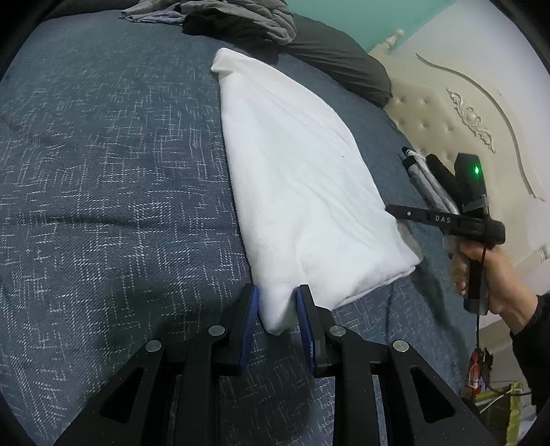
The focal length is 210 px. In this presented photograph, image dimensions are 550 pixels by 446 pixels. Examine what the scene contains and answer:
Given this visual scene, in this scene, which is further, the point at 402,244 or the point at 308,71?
the point at 308,71

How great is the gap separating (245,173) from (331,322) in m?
0.113

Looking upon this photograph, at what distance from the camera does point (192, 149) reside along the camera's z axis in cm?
14.3

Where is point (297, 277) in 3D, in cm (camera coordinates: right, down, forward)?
(1.5, 2.8, 13.0)

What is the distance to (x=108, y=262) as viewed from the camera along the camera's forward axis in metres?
0.085

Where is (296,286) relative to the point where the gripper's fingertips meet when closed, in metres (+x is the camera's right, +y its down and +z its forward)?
(0.014, -0.001, -0.003)

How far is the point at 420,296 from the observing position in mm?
253

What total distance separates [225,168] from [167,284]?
9.5 cm

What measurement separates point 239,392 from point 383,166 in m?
0.506

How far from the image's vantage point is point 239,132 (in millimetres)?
162

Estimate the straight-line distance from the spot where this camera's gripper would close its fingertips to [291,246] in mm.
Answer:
29

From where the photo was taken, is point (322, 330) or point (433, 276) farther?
point (433, 276)

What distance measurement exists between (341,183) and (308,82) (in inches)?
17.80

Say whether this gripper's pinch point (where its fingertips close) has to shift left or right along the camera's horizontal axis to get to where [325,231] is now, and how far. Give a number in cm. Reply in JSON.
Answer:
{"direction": "right", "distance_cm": 4.1}

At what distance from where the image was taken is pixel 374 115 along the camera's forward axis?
2.507 feet

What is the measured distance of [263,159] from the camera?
161 millimetres

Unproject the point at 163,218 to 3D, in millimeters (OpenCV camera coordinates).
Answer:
(-64, -8, 113)

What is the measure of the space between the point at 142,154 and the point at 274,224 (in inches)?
4.07

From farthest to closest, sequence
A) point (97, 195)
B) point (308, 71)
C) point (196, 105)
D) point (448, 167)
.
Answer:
point (448, 167)
point (308, 71)
point (196, 105)
point (97, 195)

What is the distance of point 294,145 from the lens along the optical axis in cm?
19.8

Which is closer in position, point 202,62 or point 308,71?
point 202,62

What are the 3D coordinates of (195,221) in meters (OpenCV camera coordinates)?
(-0.048, -0.007, 0.124)

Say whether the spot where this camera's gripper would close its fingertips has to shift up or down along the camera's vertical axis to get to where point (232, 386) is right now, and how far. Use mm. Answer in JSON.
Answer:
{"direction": "down", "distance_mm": 50}

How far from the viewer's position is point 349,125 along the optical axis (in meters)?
0.446

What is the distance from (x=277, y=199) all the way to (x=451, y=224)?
0.209m

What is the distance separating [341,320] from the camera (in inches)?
6.32

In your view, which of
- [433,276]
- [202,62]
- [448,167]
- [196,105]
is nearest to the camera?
[196,105]
